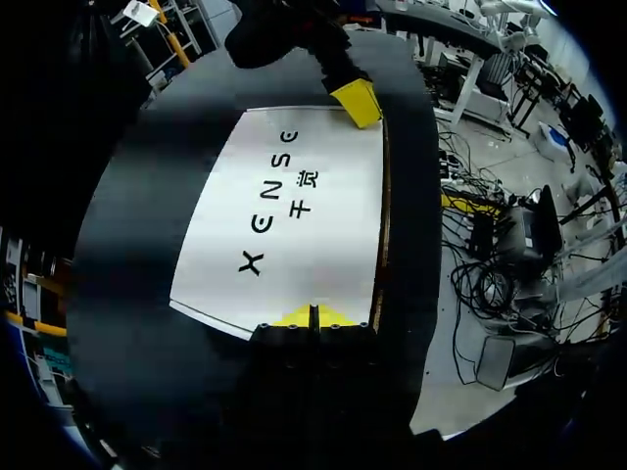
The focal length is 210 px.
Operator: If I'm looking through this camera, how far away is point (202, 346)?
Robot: Somewhere near 0.142 m.
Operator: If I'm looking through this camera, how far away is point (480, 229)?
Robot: Somewhere near 0.749 m.
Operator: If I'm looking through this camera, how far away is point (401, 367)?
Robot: Somewhere near 0.120 m.
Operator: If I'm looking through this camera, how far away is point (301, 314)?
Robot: Somewhere near 0.098 m.
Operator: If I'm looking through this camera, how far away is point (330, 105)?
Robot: Somewhere near 0.220 m.
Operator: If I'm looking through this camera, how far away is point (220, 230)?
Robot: Somewhere near 0.137 m.
